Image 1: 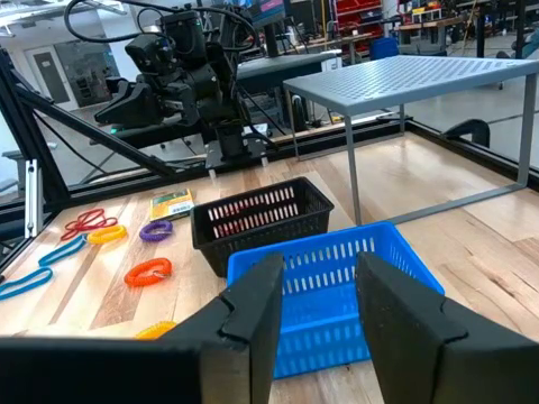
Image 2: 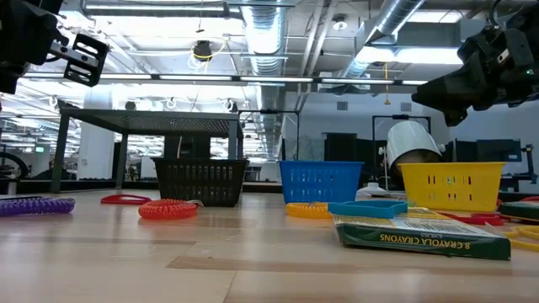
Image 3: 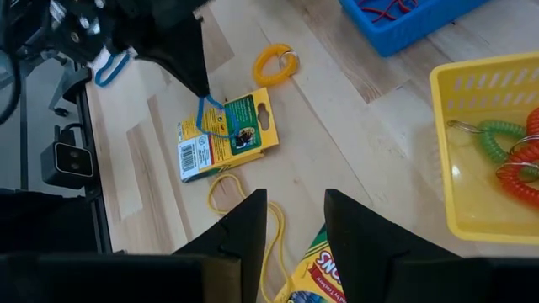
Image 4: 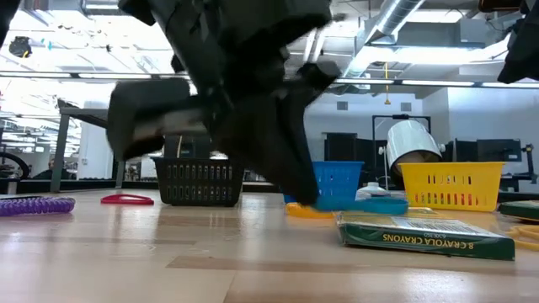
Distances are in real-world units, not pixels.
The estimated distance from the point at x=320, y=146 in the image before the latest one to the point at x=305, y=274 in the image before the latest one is 0.11 m.
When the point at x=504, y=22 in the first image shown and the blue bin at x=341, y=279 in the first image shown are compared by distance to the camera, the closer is the blue bin at x=341, y=279 in the first image shown.
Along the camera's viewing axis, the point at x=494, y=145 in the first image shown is 0.60 m out.
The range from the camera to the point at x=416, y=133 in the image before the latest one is 0.23 m.
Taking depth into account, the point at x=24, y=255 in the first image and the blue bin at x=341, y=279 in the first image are 0.50 m apart.
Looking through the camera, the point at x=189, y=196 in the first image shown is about 0.64 m away.
